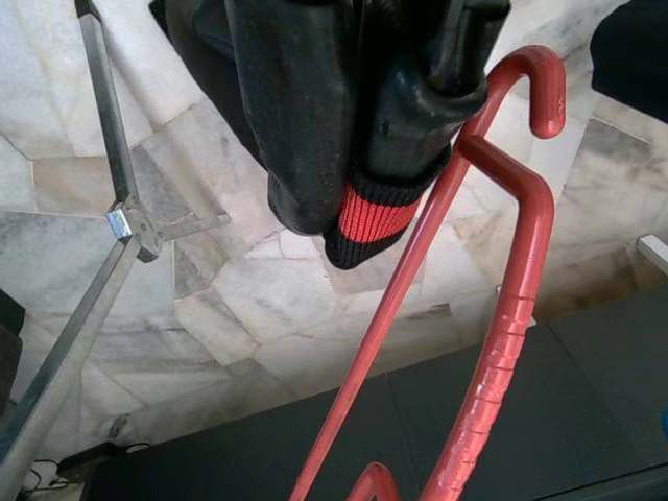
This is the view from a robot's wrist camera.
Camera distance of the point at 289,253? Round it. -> 89 cm
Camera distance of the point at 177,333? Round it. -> 90 cm
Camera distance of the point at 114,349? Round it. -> 90 cm
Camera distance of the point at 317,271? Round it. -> 87 cm
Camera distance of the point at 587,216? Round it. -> 89 cm
